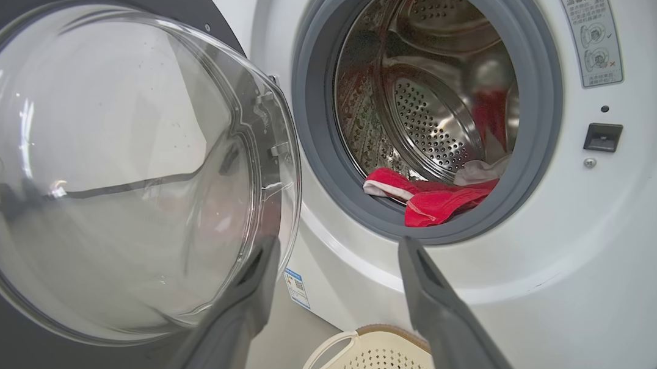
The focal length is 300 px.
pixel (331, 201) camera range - 19.5in
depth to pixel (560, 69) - 9.7in
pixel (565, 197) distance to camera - 10.6in
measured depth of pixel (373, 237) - 18.2in
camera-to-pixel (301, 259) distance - 23.7in
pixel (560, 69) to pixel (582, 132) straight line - 2.1in
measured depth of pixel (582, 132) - 9.7in
